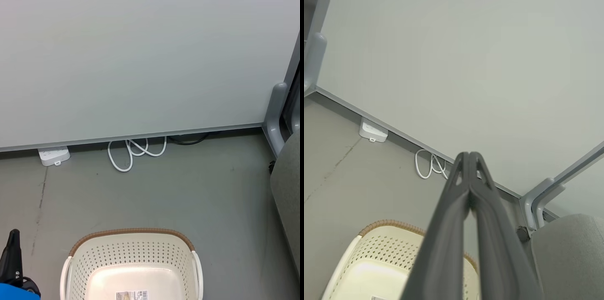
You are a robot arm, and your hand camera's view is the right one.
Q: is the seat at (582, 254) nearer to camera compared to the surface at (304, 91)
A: Yep
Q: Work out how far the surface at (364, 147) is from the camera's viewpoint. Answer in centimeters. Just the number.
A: 73.4
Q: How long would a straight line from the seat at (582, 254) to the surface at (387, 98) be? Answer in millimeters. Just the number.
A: 743
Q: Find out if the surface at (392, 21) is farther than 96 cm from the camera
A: Nope
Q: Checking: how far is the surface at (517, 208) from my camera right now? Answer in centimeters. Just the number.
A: 98.0
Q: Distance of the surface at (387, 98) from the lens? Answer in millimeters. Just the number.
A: 691
